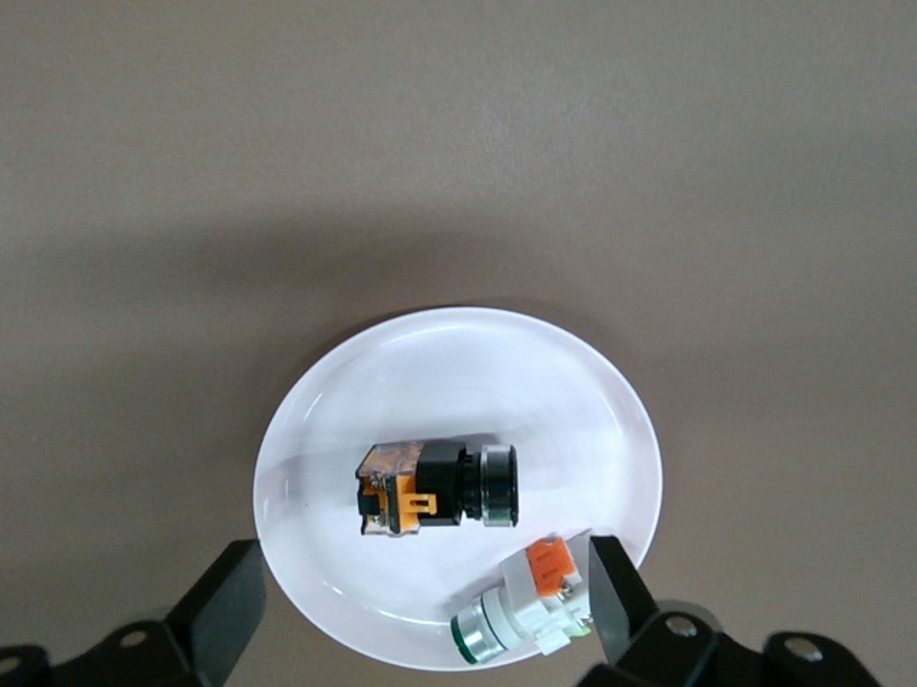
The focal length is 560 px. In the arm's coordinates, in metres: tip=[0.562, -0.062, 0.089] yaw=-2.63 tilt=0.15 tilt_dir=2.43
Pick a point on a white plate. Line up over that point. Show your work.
White plate: at (456, 568)
Where the gripper would land: (424, 421)
Gap right in the picture ≈ 0.014 m
Gap up in the picture ≈ -0.081 m
Picture right, in the arm's axes = (cos(yaw), sin(yaw)) = (cos(-2.63), sin(-2.63)) = (-0.872, -0.490)
Picture up, in the arm's axes = (-sin(yaw), cos(yaw)) = (0.490, -0.872)
Move = gap right × picture right + gap up × picture up = 0.014 × (-0.872, -0.490) + (-0.081) × (0.490, -0.872) = (-0.052, 0.064) m
Goal = tip + move = (0.562, -0.062) + (-0.052, 0.064) = (0.510, 0.002) m
Distance to move = √((-0.052)² + 0.064²) = 0.082 m
Lined up already (within 0.02 m)? 0.082 ≥ 0.02, so no
